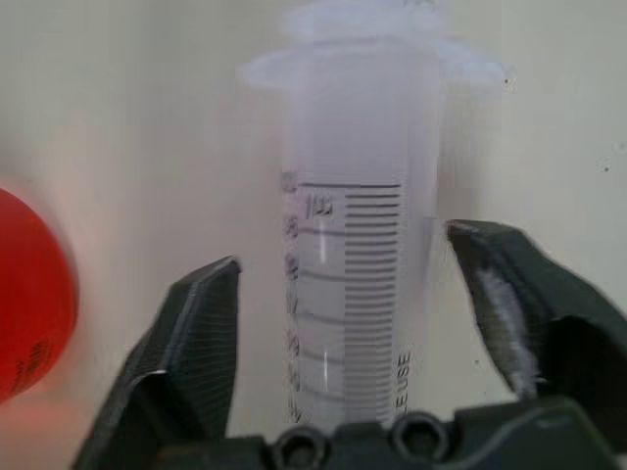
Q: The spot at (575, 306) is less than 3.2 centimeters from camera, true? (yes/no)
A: No
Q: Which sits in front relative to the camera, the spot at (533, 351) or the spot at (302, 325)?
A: The spot at (533, 351)
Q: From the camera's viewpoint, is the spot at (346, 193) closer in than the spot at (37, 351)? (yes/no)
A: Yes
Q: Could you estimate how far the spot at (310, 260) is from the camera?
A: 8.6 centimeters
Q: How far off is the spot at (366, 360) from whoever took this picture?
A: 9.0 centimeters
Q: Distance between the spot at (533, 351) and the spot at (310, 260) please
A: 4.5 centimeters
